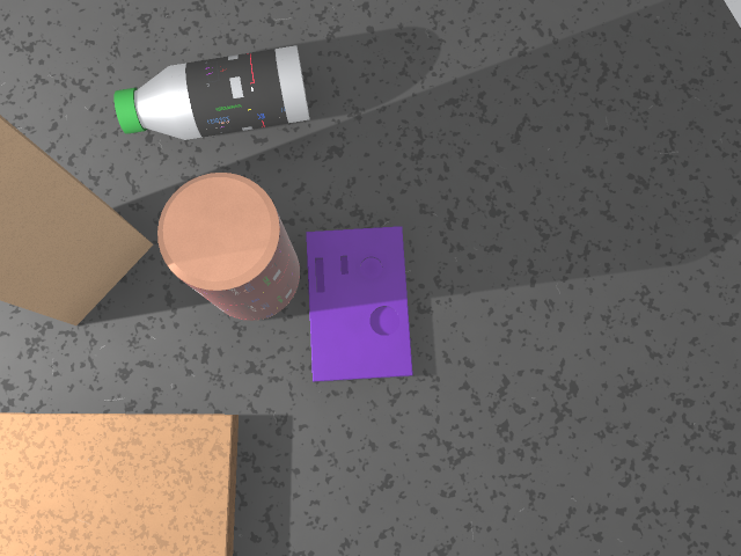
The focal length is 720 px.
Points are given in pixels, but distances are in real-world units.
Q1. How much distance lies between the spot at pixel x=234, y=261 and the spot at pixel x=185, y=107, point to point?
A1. 6.0 inches

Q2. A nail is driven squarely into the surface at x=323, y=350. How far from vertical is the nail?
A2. 0°

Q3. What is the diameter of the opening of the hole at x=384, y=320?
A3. 0.8 inches

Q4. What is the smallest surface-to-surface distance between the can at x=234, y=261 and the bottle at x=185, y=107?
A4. 2.6 inches

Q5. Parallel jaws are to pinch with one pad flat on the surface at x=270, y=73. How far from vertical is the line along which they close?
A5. 5°

